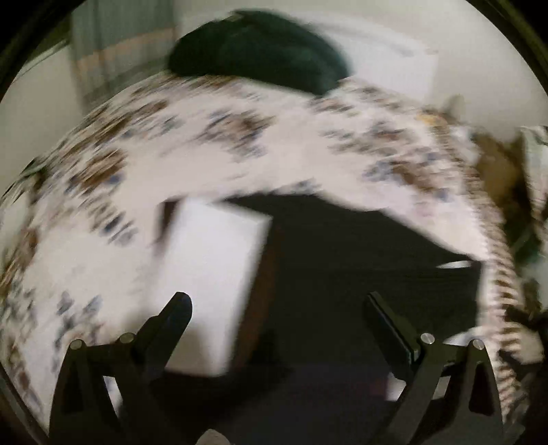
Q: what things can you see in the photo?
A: dark clothing, white cloth, floral bedding, gripper fingers
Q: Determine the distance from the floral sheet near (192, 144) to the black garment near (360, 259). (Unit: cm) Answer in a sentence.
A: The floral sheet near (192, 144) and the black garment near (360, 259) are 36.0 cm apart.
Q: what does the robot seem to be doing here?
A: handling or folding clothes
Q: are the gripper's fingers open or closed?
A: open
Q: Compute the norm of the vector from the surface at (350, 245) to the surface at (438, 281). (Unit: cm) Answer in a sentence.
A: The straight-line distance between the surface at (350, 245) and the surface at (438, 281) is 14.7 cm.
